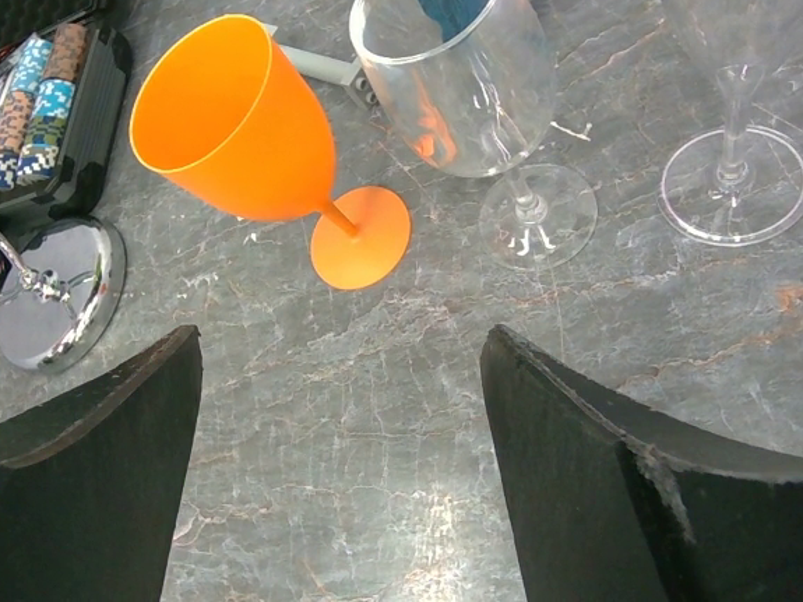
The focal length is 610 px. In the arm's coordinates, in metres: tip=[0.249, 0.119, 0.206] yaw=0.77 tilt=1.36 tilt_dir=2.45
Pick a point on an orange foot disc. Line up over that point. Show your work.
Orange foot disc: at (356, 259)
Where the gripper would land: (529, 449)
Gap right in the image ~ -0.096 m
Gap up in the image ~ 0.128 m
Image right, in the arm's axes = (cos(yaw), sin(yaw)) = (cos(0.77), sin(0.77)) = (0.718, 0.696)
Image up, in the arm's axes = (-sin(yaw), cos(yaw)) = (-0.696, 0.718)
Move = gap right * image right + gap up * image up = -0.096 * (0.718, 0.696) + 0.128 * (-0.696, 0.718) = (-0.158, 0.025) m
New position = tip + move = (0.249, 0.119) + (-0.158, 0.025) = (0.091, 0.144) m
Distance to move = sqrt((-0.158)**2 + 0.025**2) = 0.160 m
Lined up before moving (within 0.02 m)? 0.160 >= 0.02, so no
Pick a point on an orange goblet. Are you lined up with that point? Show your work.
Orange goblet: at (221, 112)
Where the gripper would land: (529, 449)
Gap right in the image ~ -0.110 m
Gap up in the image ~ 0.162 m
Image right, in the arm's axes = (cos(yaw), sin(yaw)) = (cos(0.77), sin(0.77)) = (0.718, 0.696)
Image up, in the arm's axes = (-sin(yaw), cos(yaw)) = (-0.696, 0.718)
Move = gap right * image right + gap up * image up = -0.110 * (0.718, 0.696) + 0.162 * (-0.696, 0.718) = (-0.192, 0.040) m
New position = tip + move = (0.249, 0.119) + (-0.192, 0.040) = (0.057, 0.159) m
Distance to move = sqrt((-0.192)**2 + 0.040**2) = 0.196 m
Lined up (within 0.02 m)? 0.196 >= 0.02, so no
